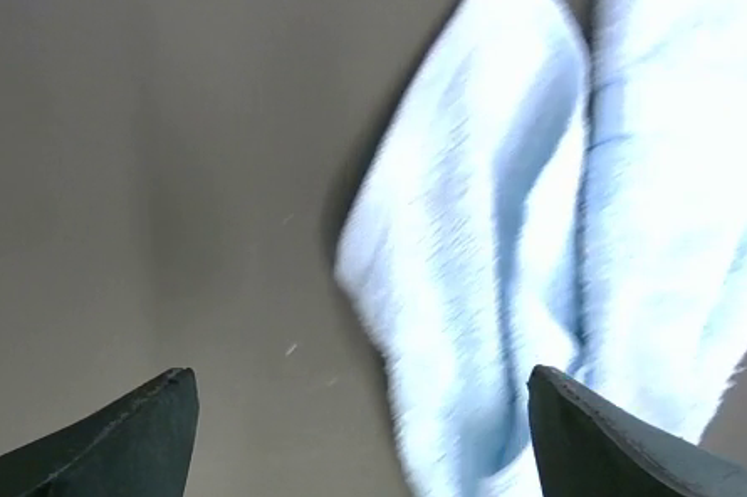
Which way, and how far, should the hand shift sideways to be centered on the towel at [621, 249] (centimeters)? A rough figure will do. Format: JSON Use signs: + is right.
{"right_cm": 10}

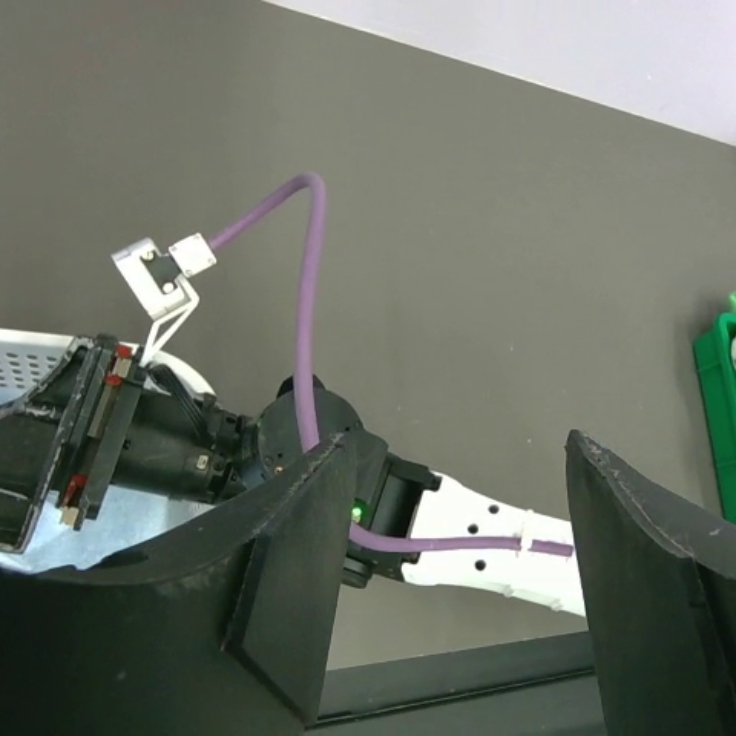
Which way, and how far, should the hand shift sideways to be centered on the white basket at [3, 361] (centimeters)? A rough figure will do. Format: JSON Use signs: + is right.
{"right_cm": -32}

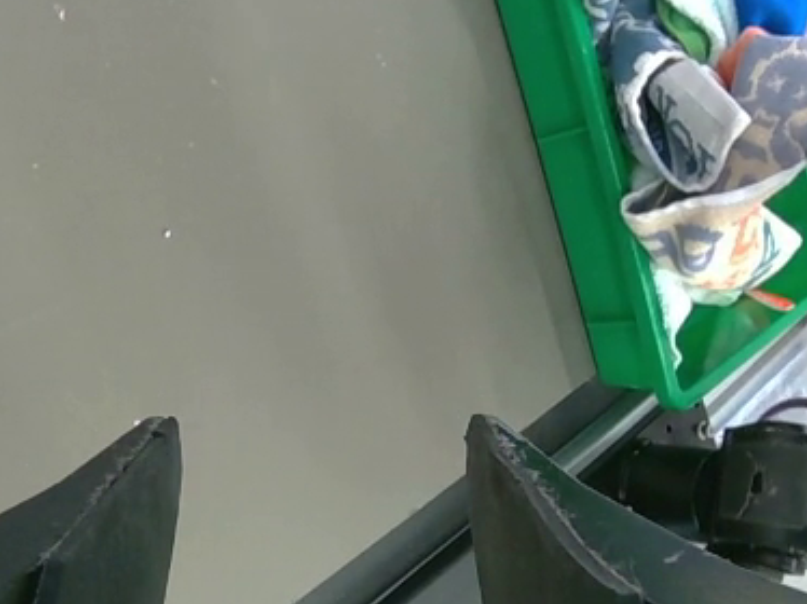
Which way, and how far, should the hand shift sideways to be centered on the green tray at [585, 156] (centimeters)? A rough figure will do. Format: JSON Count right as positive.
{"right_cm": 16}

